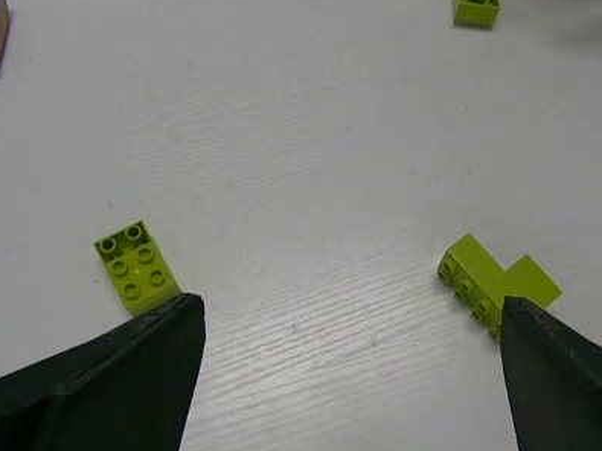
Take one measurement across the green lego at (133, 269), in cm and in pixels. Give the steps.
Real size ~ 3.1 cm
Opposite edges: (112, 281), (161, 256)
Size in pixels = sqrt((161 - 112)**2 + (281 - 256)**2) = 55 px
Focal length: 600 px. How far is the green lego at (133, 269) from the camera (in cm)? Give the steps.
Distance = focal length * real size / size in pixels = 600 * 3.1 / 55 = 33.8 cm
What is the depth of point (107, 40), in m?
0.43
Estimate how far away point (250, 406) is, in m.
0.34
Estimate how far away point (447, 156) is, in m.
0.42
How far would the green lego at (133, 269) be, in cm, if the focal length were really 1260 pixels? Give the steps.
Distance = focal length * real size / size in pixels = 1260 * 3.1 / 55 = 71.0 cm
